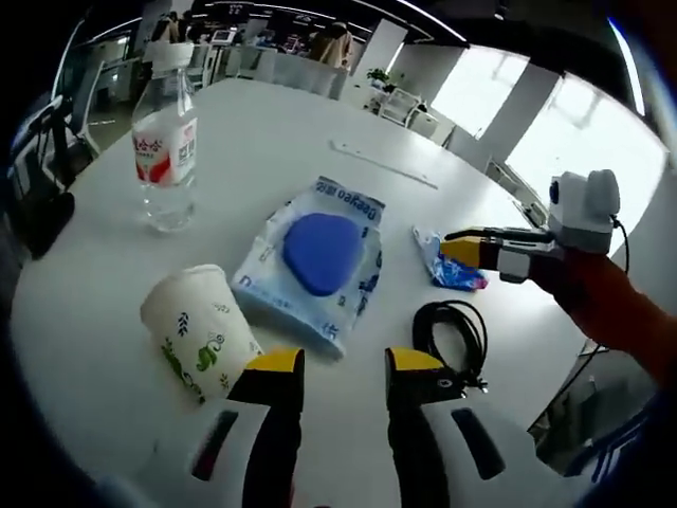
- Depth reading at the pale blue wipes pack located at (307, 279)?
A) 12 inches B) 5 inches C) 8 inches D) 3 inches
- C) 8 inches
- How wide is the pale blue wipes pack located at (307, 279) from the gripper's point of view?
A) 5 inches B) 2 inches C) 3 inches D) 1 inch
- A) 5 inches
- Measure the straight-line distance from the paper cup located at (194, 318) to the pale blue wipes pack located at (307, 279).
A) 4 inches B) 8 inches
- A) 4 inches
